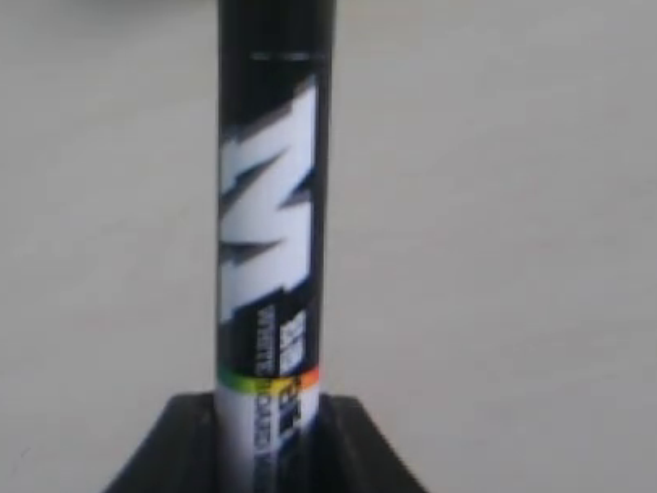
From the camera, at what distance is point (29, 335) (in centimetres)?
35.0

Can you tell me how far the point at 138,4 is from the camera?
0.317 m

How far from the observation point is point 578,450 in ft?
0.901

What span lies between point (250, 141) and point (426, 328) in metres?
0.206

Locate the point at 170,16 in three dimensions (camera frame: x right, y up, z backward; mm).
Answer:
(-63, 91, -312)

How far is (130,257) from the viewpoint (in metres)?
0.328

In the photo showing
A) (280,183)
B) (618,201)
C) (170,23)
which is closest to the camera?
(280,183)

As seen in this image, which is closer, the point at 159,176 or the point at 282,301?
the point at 282,301

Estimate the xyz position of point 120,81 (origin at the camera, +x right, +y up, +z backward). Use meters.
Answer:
(-0.085, 0.068, -0.322)

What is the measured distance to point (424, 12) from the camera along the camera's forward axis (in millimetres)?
280

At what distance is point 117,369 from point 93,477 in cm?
5.2

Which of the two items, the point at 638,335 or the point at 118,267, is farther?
the point at 118,267

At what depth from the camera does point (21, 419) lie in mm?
356

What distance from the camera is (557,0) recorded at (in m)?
0.265

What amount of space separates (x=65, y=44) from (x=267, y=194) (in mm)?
272

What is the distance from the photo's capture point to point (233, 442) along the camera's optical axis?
0.339 feet

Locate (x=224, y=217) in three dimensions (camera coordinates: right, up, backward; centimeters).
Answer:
(-1.3, 0.4, -9.7)

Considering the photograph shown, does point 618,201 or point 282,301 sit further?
point 618,201

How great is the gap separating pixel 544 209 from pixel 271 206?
19.5 centimetres

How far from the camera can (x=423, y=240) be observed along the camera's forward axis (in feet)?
0.937

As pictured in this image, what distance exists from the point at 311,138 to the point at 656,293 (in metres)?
0.202

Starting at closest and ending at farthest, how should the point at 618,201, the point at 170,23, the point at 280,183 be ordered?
the point at 280,183, the point at 618,201, the point at 170,23

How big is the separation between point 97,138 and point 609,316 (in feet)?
0.683
